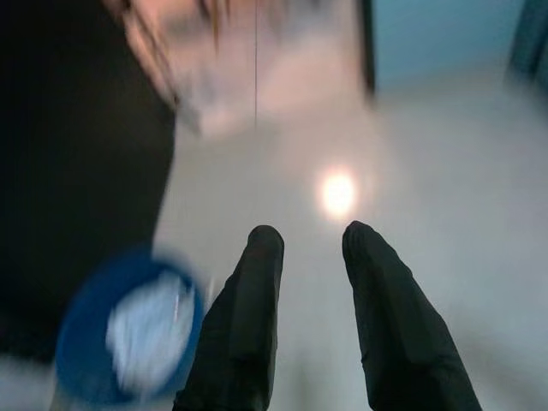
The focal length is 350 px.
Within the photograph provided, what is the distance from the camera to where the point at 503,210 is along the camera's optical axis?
2.748 feet

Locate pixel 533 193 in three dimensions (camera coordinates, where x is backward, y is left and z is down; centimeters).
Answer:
(-84.4, -62.1, -3.2)

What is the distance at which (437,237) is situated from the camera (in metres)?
0.834

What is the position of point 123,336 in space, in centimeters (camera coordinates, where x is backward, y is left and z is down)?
(-73.2, 32.3, 27.6)

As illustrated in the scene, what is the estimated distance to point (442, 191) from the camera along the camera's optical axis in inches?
35.23

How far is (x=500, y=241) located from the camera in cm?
80.8

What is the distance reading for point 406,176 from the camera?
946mm

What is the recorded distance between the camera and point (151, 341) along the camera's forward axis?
2.363 ft

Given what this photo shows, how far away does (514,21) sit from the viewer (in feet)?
3.423

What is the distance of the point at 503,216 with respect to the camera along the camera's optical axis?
83.1cm

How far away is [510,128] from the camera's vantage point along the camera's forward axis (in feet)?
3.143

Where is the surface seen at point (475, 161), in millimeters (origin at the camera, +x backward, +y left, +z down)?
(-924, -527, -119)

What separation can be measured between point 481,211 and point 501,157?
0.592 feet
